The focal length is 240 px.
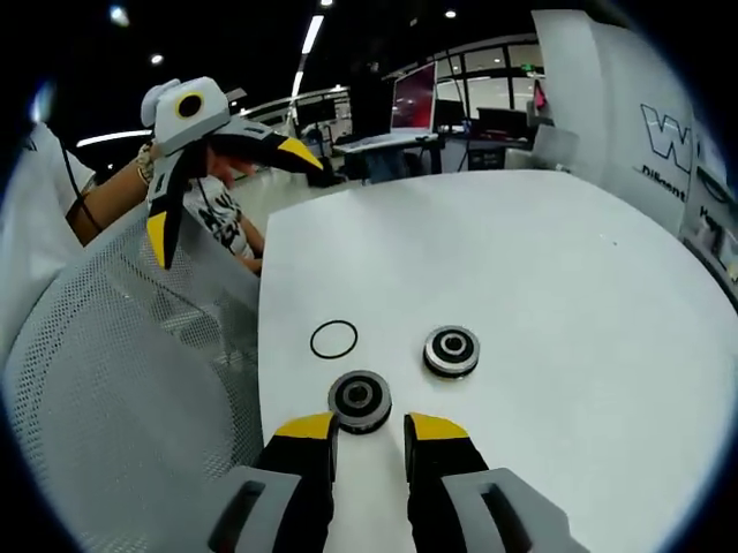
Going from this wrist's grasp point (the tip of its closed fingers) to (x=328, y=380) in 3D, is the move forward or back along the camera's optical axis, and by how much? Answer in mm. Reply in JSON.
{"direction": "forward", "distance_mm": 54}

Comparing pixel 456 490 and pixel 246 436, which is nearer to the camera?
pixel 456 490

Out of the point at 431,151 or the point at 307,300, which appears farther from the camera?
the point at 431,151

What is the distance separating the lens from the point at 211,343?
0.625 ft

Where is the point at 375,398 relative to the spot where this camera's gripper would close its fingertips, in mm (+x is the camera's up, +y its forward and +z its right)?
(-6, 19, -2)

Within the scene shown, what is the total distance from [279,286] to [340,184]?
3039mm

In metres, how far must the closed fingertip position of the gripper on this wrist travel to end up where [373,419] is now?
0.019

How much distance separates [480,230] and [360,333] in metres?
0.233

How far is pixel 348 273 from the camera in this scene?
0.281 metres

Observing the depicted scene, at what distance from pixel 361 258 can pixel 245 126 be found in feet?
0.681

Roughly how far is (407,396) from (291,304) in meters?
0.159

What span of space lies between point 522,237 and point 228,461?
0.412 m

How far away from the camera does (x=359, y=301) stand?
0.243m

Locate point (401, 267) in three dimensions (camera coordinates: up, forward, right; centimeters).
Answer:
(2.7, 27.6, 3.4)

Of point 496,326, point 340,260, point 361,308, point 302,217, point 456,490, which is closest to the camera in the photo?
point 456,490

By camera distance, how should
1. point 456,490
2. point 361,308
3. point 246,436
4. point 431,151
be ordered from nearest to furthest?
1. point 456,490
2. point 246,436
3. point 361,308
4. point 431,151

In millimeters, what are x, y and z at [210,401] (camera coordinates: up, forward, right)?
(-87, 149, -129)

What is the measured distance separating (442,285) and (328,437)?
194 millimetres

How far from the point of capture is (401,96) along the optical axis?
2.055 feet

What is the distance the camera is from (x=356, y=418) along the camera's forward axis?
0.446 ft

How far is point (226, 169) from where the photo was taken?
229 mm

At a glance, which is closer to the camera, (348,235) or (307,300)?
(307,300)

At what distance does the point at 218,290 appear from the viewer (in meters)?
0.240

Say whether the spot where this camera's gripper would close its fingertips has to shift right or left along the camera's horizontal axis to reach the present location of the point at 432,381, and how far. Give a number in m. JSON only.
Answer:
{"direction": "right", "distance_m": 0.040}

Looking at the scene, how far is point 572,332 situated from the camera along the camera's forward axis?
0.168m

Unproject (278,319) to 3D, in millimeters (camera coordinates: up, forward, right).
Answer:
(-29, 239, -97)

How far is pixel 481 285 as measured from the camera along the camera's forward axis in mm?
234
